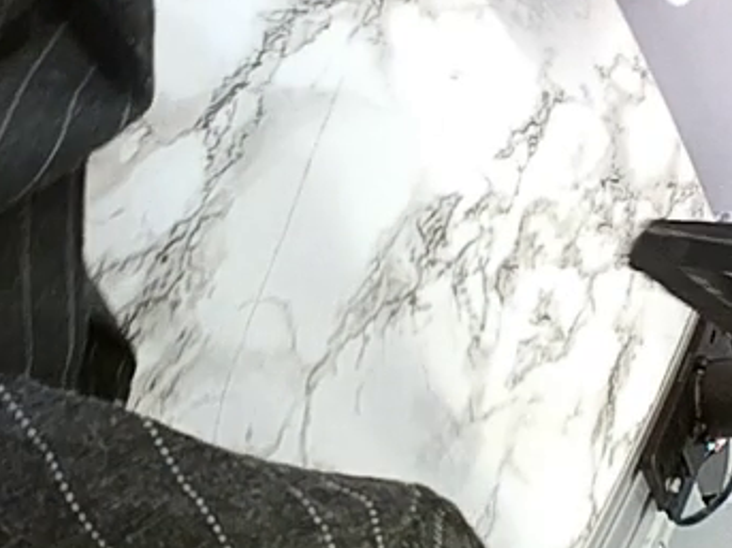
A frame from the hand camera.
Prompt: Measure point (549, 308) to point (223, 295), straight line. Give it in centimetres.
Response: 20.7 cm

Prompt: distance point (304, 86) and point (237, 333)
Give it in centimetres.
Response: 11.1 cm

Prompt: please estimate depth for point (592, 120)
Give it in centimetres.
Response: 46.5 cm

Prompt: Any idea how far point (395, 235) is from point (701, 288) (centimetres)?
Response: 17.2 cm

